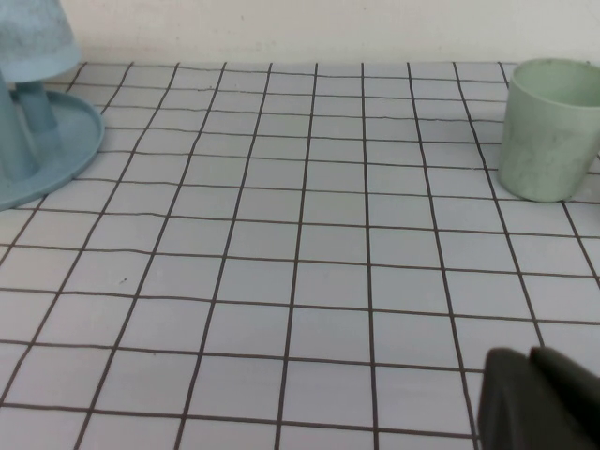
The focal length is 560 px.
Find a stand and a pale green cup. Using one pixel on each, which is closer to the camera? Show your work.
Stand: pixel (67, 141), depth ≈ 42.3 cm
Pale green cup: pixel (548, 127), depth ≈ 35.1 cm
Depths: 35.1 < 42.3
Answer: pale green cup
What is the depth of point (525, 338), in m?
0.304
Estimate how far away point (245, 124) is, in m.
0.457
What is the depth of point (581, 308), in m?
0.321
